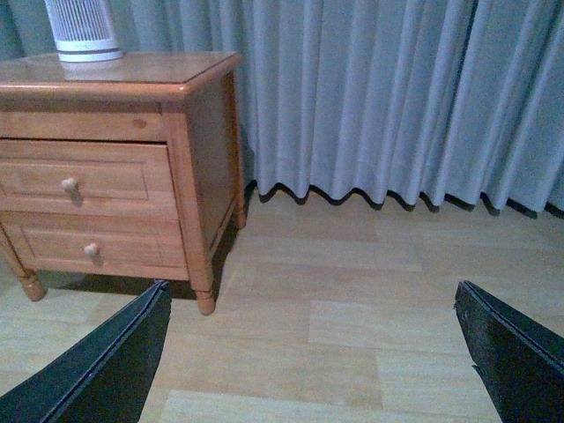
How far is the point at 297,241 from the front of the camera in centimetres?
104.7

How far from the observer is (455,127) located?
3.099 ft

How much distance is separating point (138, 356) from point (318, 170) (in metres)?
1.047

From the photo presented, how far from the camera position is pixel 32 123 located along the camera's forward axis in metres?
0.572

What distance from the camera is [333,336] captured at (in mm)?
752

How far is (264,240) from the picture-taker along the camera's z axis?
41.54 inches

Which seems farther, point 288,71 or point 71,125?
point 288,71

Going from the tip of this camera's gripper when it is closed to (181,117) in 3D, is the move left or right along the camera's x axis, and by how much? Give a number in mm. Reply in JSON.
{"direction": "left", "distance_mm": 165}

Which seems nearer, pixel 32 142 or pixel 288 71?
pixel 32 142

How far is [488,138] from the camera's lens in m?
0.950

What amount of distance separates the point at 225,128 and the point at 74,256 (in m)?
0.419

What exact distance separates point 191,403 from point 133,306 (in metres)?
0.629

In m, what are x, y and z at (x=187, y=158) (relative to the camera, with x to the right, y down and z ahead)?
(-0.157, -0.095, 0.579)

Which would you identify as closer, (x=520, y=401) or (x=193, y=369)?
(x=520, y=401)

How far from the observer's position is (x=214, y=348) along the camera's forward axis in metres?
0.719

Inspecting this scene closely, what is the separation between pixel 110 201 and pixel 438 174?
897 mm

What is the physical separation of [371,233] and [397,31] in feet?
1.829

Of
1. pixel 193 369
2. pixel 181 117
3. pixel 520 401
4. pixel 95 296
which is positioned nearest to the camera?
pixel 520 401

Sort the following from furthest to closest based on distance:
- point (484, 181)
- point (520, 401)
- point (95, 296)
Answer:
point (484, 181), point (95, 296), point (520, 401)

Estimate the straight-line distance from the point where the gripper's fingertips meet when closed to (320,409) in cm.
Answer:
60.7

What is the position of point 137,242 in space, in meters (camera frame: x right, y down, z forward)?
(-0.278, 0.052, 0.670)

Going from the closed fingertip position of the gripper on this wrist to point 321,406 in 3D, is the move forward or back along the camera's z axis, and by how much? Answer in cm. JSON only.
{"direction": "forward", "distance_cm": 51.6}

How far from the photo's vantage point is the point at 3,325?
76.1cm

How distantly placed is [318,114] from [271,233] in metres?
0.382

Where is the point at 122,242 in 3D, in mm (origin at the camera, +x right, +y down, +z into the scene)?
(-309, 52, 675)

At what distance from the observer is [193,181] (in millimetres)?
600

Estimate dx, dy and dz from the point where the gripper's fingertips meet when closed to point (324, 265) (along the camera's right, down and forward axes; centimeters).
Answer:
(10.7, 11.3, 85.2)
